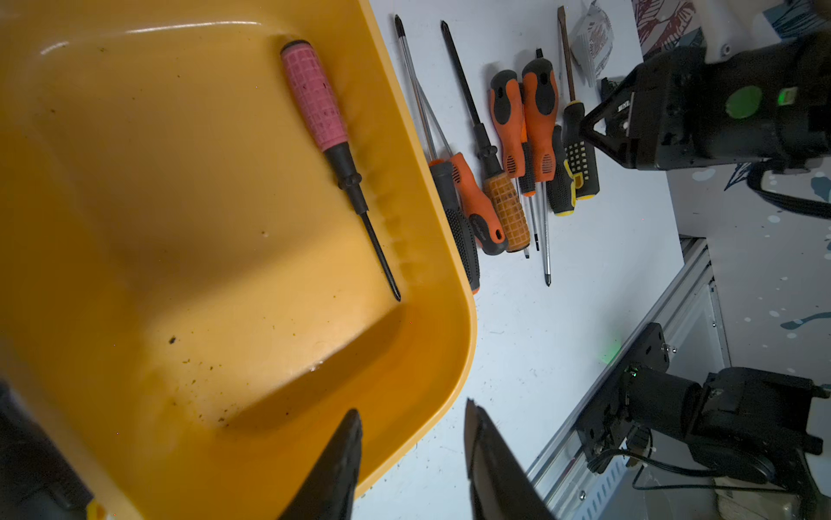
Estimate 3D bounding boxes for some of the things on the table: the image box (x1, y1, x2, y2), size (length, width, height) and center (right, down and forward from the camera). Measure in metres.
- orange screwdriver: [441, 21, 530, 252]; [0.184, 0.020, 0.025]; [0.054, -0.094, 0.239] m

